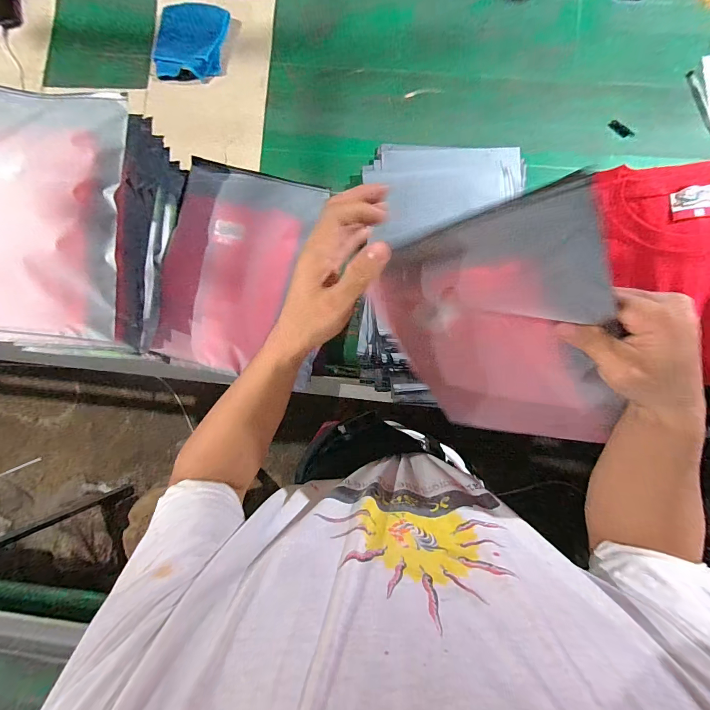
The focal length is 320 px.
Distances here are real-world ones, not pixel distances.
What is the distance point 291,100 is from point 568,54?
1.799 ft

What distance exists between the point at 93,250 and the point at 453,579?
0.585 meters

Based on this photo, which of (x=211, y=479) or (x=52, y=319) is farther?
(x=52, y=319)

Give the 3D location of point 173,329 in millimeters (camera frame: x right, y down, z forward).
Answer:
(-305, -42, 544)

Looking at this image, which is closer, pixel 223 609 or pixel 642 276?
pixel 223 609

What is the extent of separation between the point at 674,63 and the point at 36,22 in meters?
1.311

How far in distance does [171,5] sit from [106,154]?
0.503 m

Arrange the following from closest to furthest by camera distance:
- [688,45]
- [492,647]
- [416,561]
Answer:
[492,647] < [416,561] < [688,45]

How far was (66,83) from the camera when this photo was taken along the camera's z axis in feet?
2.258

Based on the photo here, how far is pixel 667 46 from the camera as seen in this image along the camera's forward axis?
61.6 centimetres

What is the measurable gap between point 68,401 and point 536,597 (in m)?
1.914

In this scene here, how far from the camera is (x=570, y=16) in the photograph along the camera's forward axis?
636 millimetres

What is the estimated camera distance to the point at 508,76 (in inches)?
25.03

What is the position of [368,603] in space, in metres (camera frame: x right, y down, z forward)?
(0.010, 0.179, 0.233)

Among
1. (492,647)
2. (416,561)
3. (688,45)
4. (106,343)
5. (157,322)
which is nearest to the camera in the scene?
(492,647)

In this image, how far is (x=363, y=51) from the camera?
0.649m

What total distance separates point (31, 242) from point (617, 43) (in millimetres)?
1063

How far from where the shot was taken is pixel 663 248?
40.6 cm

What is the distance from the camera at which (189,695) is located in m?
0.175

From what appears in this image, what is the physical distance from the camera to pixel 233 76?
0.670 metres

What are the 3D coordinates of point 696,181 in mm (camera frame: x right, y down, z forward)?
(426, -216, 403)

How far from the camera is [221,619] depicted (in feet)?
0.698

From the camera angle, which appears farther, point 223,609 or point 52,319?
point 52,319
